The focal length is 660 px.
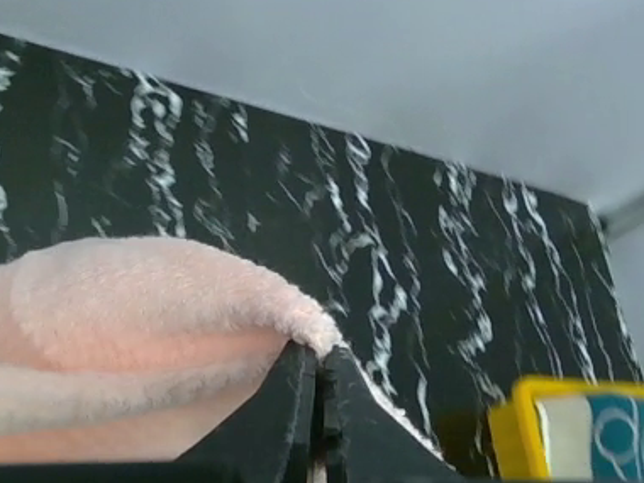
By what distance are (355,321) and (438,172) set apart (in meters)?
0.24

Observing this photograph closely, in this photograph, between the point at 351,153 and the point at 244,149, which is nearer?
the point at 244,149

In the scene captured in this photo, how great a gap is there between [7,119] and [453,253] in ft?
1.43

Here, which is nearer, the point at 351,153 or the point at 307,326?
the point at 307,326

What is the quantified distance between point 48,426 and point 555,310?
2.205 feet

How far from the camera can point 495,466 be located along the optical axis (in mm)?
592

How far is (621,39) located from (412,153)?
0.23 m

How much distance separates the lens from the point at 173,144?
22.54 inches

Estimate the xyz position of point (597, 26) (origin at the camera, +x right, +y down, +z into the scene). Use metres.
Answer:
(0.249, -0.194, 0.601)

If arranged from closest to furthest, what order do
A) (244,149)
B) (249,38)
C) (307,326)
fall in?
1. (307,326)
2. (249,38)
3. (244,149)

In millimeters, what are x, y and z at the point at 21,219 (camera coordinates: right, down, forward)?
(-213, -15, 472)

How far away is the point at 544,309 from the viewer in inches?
28.93

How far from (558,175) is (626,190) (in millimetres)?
121

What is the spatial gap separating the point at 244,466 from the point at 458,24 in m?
0.56

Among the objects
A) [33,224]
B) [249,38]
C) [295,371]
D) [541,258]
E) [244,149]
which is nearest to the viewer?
[295,371]

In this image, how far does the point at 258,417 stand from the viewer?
0.10 meters

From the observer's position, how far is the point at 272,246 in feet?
1.89

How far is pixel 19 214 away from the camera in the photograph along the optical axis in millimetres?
473

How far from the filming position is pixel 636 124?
0.74 m

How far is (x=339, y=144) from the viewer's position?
683 mm

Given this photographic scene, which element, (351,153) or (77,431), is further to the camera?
(351,153)

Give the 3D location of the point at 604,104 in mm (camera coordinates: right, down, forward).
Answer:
(300, -146, 705)

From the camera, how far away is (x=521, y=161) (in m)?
0.79
